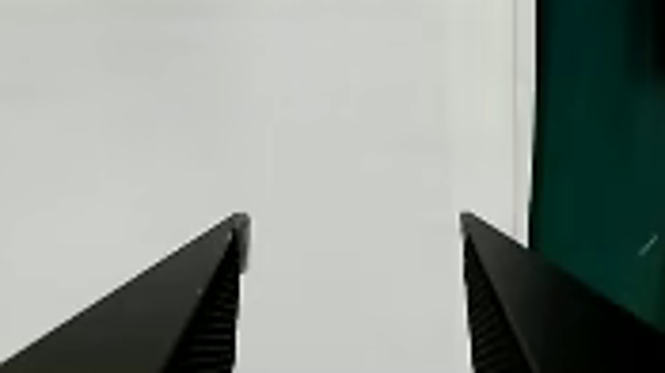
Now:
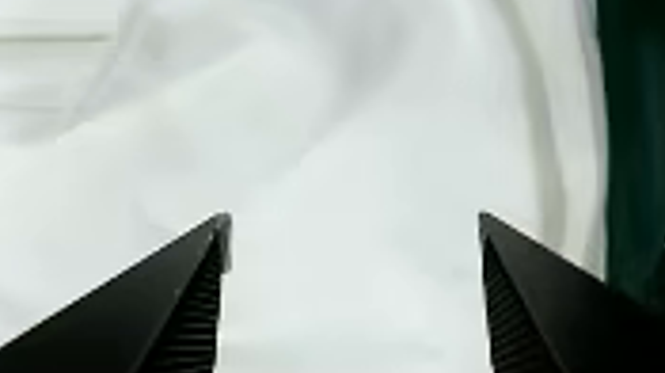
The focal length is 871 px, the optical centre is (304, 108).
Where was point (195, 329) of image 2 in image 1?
on the gripper
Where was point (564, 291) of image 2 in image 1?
on the gripper
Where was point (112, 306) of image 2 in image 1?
on the gripper
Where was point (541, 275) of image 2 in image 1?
on the gripper
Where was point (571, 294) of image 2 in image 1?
on the gripper
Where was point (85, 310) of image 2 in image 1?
on the gripper
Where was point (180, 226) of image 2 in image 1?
out of view
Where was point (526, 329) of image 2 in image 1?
on the gripper
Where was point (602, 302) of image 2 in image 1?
on the gripper
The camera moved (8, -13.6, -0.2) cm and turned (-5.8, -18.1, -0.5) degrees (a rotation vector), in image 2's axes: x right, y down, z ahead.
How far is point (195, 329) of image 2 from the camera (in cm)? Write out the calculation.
Match in image 1: it moves with the camera, so can't triangulate
Depth by eye ≈ 14.5 cm
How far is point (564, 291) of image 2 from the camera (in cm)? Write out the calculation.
Match in image 1: it moves with the camera, so can't triangulate
Depth by eye ≈ 12.6 cm
